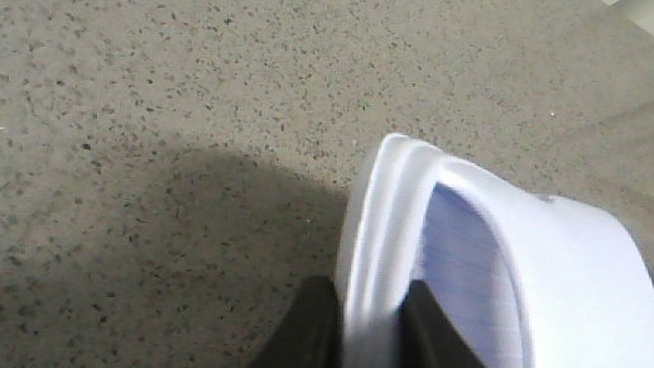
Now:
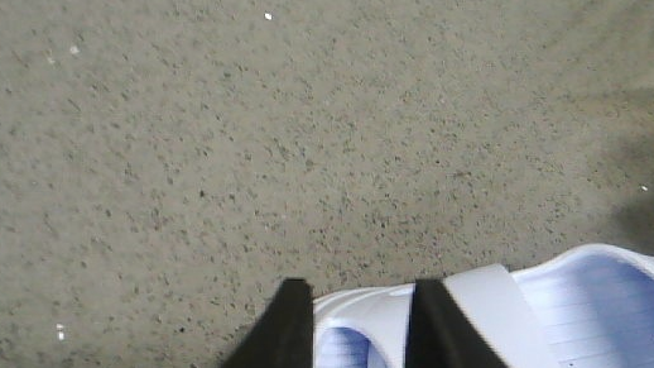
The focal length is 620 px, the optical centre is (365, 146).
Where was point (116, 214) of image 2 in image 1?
[289, 132]
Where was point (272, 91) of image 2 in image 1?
[423, 75]
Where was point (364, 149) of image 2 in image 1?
[481, 159]
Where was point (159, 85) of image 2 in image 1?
[342, 30]
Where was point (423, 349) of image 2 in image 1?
on the gripper
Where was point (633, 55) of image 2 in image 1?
out of view
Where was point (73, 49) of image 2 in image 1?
out of view
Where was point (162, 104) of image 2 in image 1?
[341, 48]
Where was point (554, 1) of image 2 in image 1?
[652, 92]
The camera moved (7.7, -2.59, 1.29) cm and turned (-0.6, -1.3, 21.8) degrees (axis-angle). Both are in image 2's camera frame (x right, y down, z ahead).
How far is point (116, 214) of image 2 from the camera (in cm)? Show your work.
In image 1: (289, 132)
Lens distortion: small
Without the rotation = (289, 132) rotated by (0.6, 1.3, -21.8) degrees = (302, 152)
Shift in x = 302 - 116 = 186 px
Pixels from centre = 302 - 365 = -63 px
Depth = (focal length × move right - pixels from centre × move ahead) / shift = (620 × 7.7 - (-63) × 1.29) / 186 = (4774 - (-81.27)) / 186 = 4855.27 / 186 = 26.1 cm
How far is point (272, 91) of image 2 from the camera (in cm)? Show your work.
In image 1: (423, 75)
Lens distortion: small
Without the rotation = (423, 75) rotated by (0.6, 1.3, -21.8) degrees = (405, 49)
Shift in x = 405 - 272 = 133 px
Pixels from centre = 405 - 365 = 40 px
Depth = (focal length × move right - pixels from centre × move ahead) / shift = (620 × 7.7 - 40 × 1.29) / 133 = (4774 - 51.6) / 133 = 4722.4 / 133 = 35.5 cm
